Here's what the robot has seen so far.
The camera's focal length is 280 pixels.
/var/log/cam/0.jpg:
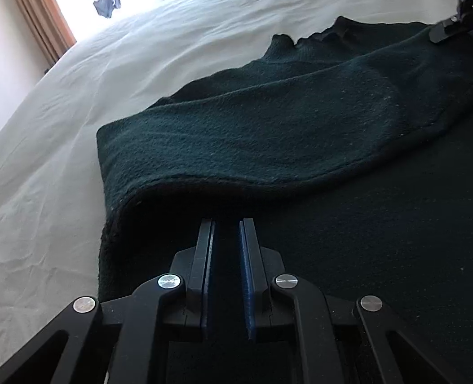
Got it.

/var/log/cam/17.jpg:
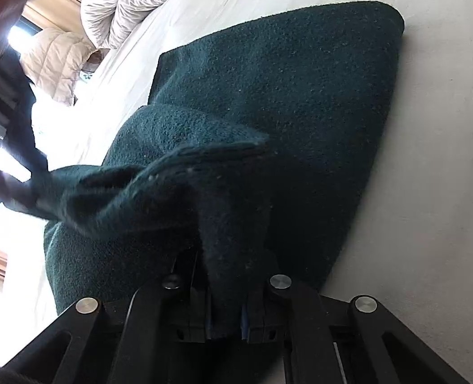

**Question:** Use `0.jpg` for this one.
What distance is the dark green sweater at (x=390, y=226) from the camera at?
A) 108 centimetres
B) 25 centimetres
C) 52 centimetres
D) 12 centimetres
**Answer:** D)

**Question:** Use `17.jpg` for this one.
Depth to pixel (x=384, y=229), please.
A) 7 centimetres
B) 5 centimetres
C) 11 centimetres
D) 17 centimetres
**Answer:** A)

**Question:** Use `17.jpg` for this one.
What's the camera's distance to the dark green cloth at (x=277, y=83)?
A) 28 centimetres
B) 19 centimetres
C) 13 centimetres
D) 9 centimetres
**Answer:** C)

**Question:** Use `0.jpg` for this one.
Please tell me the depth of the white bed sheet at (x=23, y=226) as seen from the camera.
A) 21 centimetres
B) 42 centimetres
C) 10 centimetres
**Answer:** A)

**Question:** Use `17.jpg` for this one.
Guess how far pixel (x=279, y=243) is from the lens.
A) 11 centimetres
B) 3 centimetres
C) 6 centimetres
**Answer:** A)

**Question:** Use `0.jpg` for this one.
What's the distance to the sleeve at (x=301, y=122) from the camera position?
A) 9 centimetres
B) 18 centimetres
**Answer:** B)

